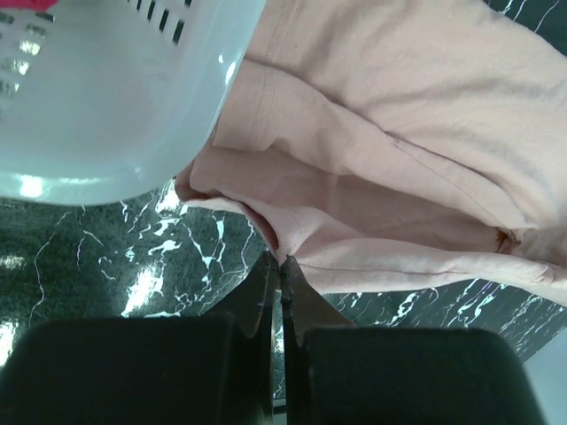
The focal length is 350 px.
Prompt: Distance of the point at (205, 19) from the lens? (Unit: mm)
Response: 86 millimetres or so.

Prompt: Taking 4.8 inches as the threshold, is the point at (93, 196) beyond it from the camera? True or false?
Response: False

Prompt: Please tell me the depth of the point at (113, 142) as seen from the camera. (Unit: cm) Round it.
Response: I'd estimate 10 centimetres.

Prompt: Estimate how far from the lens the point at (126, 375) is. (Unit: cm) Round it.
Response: Roughly 3 centimetres from the viewpoint.

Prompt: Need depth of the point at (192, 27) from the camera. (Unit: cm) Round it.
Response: Close to 9 centimetres.

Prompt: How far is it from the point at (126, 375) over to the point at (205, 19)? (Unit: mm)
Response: Around 85 millimetres.

